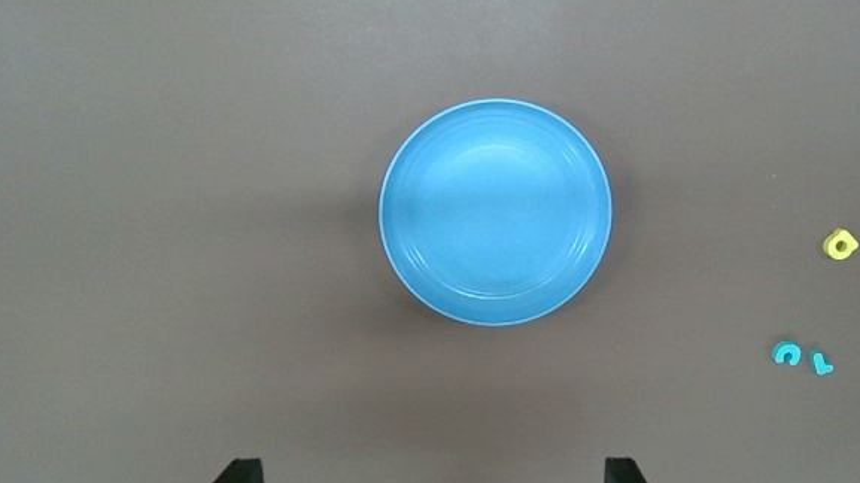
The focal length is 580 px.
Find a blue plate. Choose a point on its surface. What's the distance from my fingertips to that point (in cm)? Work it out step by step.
Where the fingertips would meet: pixel (436, 471), depth ≈ 16.4 cm
Blue plate: pixel (494, 213), depth ≈ 51.2 cm
Forward = object depth - fingertip depth = 51.2 - 16.4 = 34.8 cm
Right of the fingertips ≈ 2.9 cm
Down from the fingertips ≈ -9.6 cm
Straight-line distance = √(forward² + right² + down²) = √(34.8² + 2.9² + (-9.6)²) = 36.2 cm
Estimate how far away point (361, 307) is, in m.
0.54
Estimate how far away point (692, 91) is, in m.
0.49
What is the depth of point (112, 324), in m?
0.54
